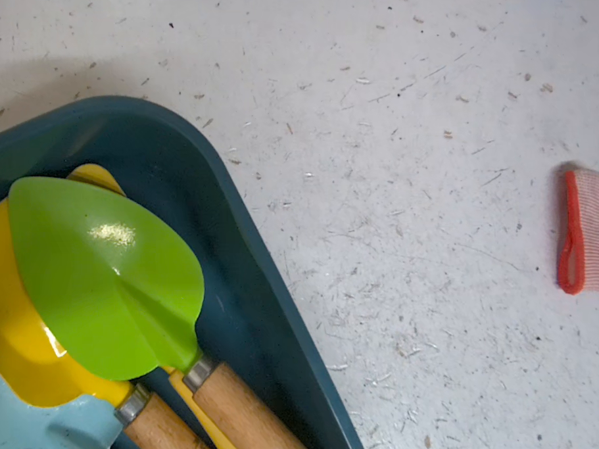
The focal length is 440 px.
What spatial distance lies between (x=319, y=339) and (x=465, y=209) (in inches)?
4.59

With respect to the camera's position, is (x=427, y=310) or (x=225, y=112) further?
(x=427, y=310)

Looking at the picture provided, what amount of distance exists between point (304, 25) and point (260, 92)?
5.0cm

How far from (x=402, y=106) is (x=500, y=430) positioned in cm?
18.3

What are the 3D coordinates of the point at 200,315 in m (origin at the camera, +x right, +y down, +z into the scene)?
(-0.053, 0.045, 0.227)

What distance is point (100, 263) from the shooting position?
0.597ft

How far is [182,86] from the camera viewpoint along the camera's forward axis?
24.2 cm

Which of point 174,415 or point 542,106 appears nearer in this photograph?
point 174,415

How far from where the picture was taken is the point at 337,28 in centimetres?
28.0

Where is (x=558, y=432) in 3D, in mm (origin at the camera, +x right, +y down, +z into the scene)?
(142, 112, 294)

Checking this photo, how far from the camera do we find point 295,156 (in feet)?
0.854

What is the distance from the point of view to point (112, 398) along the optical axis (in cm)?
19.4

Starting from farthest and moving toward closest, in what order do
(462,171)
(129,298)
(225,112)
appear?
(462,171) → (225,112) → (129,298)

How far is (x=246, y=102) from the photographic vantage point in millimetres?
254

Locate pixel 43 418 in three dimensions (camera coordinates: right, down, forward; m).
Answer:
(-0.121, 0.087, 0.186)

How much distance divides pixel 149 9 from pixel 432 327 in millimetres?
236

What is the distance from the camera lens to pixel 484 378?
282mm

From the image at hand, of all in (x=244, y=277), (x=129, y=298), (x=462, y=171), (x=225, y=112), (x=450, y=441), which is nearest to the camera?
(x=129, y=298)

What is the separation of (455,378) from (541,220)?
106 mm

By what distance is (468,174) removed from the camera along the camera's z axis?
0.297 metres

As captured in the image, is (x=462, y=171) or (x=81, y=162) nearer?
(x=81, y=162)

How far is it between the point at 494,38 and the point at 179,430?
29.1 cm

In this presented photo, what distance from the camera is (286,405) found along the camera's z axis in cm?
22.4
